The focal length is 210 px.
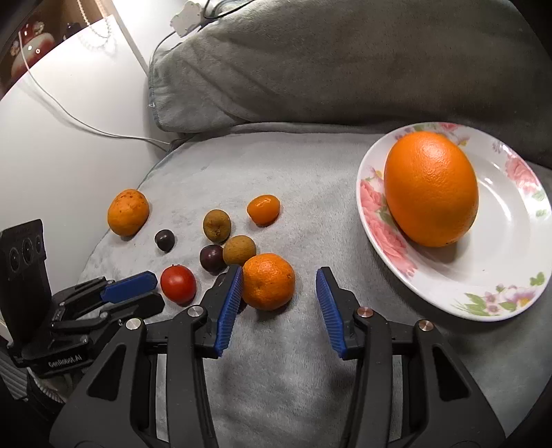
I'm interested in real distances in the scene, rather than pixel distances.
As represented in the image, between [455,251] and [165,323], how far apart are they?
0.171 m

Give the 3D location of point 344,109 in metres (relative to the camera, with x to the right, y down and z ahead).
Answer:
(0.077, -0.126, 0.215)

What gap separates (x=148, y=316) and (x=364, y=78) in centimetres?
28.3

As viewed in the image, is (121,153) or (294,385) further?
(121,153)

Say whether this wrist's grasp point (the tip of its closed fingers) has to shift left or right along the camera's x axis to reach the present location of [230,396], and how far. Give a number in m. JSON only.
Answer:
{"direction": "left", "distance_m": 0.031}

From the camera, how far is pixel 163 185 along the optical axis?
315mm

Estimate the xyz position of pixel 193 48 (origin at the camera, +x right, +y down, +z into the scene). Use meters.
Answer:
(-0.128, -0.257, 0.226)

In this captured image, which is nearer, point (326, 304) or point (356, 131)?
point (326, 304)

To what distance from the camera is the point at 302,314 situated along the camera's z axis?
12.5 centimetres

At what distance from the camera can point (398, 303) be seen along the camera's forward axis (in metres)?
0.106

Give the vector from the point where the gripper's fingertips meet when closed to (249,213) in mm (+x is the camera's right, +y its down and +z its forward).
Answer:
(-25, -40, 53)

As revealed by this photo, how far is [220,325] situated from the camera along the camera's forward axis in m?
0.070

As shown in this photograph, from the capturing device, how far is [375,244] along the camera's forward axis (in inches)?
4.14

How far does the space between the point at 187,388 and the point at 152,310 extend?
11.1 cm

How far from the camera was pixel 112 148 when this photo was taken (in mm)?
303

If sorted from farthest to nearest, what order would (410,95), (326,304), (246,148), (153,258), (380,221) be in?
(246,148)
(153,258)
(410,95)
(380,221)
(326,304)

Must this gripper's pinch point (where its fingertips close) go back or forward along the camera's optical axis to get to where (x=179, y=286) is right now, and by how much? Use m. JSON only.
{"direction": "forward", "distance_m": 0.019}

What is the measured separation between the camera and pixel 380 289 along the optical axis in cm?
11.6

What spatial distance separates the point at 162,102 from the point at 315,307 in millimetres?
408

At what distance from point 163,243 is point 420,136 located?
0.805ft

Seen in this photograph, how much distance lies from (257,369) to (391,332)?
0.085 metres

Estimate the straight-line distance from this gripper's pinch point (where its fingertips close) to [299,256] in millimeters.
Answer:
29

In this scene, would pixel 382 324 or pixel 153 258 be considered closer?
pixel 382 324

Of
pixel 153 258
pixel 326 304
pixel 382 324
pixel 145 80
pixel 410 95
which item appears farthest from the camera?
pixel 145 80

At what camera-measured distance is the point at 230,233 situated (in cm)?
19.3

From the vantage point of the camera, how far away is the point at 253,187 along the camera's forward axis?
0.733 feet

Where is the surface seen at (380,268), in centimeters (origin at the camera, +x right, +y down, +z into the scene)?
(6.8, 3.3, 12.6)
